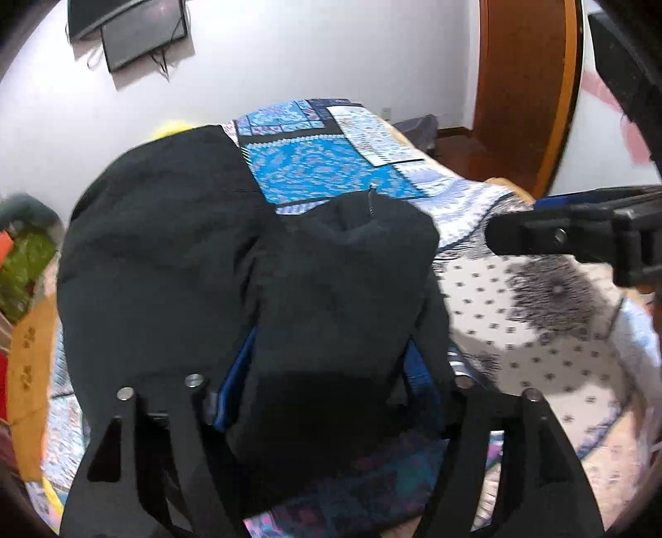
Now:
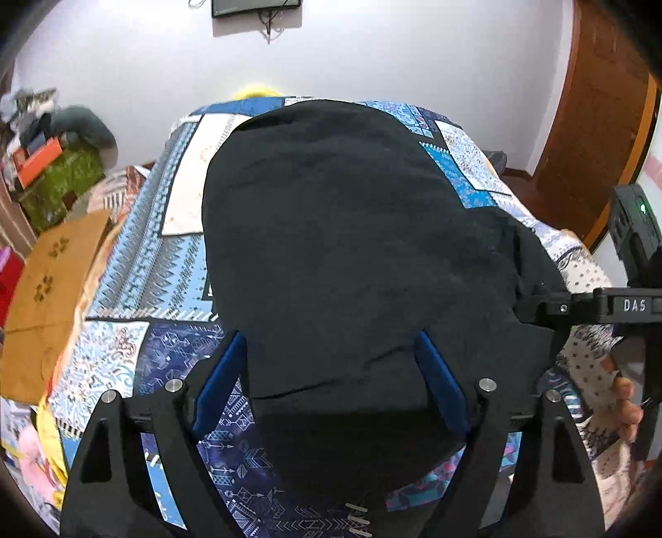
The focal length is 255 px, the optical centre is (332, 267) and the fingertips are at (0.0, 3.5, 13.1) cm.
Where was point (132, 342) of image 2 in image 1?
[77, 411]
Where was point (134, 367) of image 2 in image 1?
[80, 430]
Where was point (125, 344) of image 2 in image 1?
[73, 413]
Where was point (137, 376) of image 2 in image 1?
[83, 436]
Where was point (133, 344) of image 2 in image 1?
[77, 412]
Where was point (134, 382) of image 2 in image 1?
[82, 441]
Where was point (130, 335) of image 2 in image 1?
[75, 405]
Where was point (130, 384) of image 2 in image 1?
[80, 443]
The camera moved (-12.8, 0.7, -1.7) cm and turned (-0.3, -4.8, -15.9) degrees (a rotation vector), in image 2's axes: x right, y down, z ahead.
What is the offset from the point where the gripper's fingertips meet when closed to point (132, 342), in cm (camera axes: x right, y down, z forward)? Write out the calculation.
In image 1: (77, 411)
Lens distortion: too large to triangulate
Depth: about 18.6 cm
Right of the camera: about -19.7 cm
Down from the camera: about 7.4 cm
Offset = (right, down, depth) - fingertips = (-19.7, 7.4, 18.6) - (0.0, 3.5, 13.1) = (-19.7, 3.9, 5.5) cm
Is that point where the fingertips would close? no
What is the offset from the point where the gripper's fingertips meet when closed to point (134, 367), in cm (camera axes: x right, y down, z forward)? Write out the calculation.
In image 1: (80, 430)
Lens distortion: too large to triangulate
Depth: about 17.0 cm
Right of the camera: about -18.5 cm
Down from the camera: about 9.3 cm
Offset = (right, down, depth) - fingertips = (-18.5, 9.3, 17.0) - (0.0, 3.5, 13.1) = (-18.5, 5.8, 3.9) cm
Is that point where the fingertips would close? no
